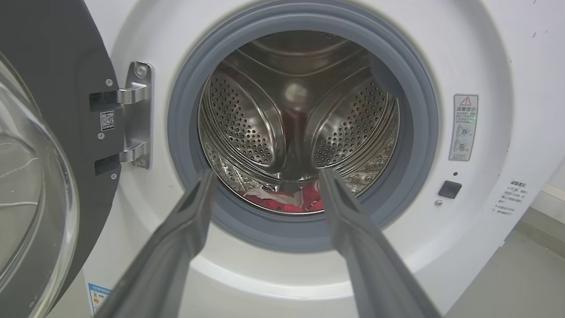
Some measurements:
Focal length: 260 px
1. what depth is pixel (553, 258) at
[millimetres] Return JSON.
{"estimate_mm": 1173}
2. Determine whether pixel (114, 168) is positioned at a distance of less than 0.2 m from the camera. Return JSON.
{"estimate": false}
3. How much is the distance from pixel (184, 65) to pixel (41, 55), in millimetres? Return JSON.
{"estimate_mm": 138}
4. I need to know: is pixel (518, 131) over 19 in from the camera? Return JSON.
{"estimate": false}
